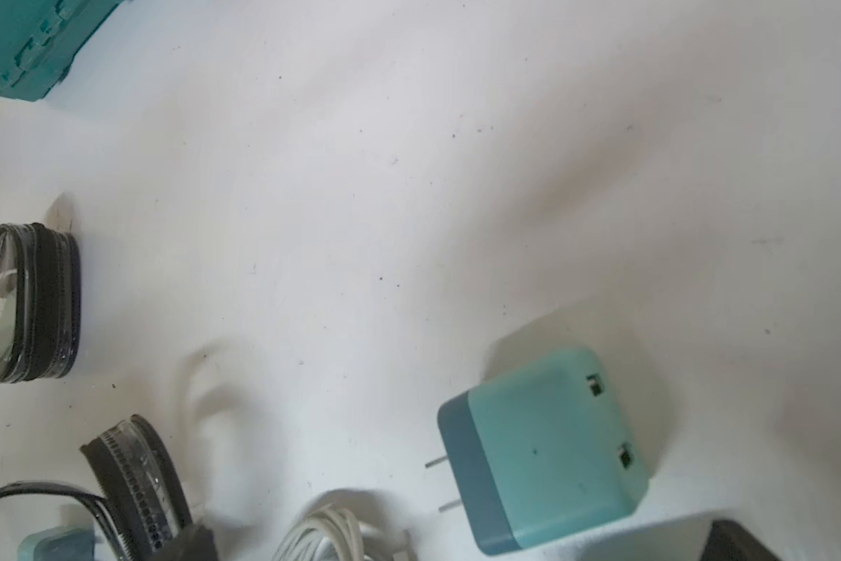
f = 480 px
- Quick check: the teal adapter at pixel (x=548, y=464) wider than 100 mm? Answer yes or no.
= No.
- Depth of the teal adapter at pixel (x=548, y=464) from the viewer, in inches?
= 4.9
